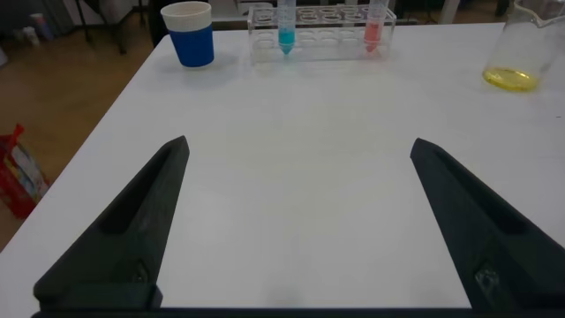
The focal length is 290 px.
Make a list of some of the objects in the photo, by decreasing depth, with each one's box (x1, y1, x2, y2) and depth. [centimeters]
1. clear plastic tube rack: [248, 5, 396, 63]; 51.0 cm
2. tube with blue liquid: [277, 0, 296, 55]; 47.6 cm
3. tube with red liquid: [365, 0, 388, 53]; 44.8 cm
4. blue and white cup: [161, 1, 215, 67]; 42.1 cm
5. glass beaker: [483, 0, 565, 91]; 36.5 cm

